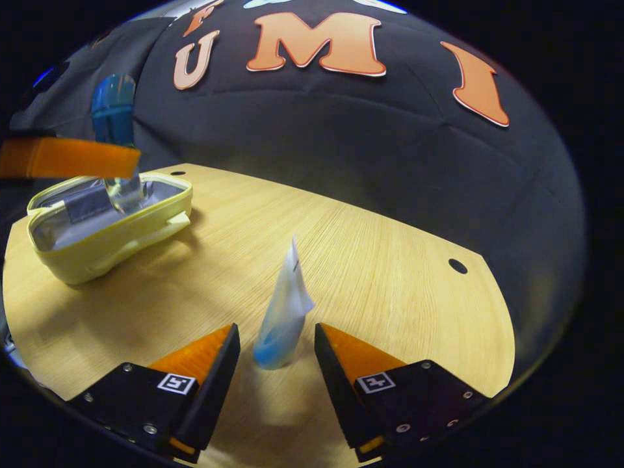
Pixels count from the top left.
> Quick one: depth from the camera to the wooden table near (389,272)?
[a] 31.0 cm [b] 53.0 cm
a
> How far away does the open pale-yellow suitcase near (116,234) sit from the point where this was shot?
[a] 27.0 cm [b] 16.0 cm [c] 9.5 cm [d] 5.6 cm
b
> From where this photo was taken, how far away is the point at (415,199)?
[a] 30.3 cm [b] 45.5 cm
b
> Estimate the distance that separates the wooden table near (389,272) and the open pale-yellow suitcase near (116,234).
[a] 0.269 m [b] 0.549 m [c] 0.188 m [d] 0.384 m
d
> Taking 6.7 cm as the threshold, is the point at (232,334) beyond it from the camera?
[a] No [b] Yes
b
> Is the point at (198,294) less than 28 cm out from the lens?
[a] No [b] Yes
b
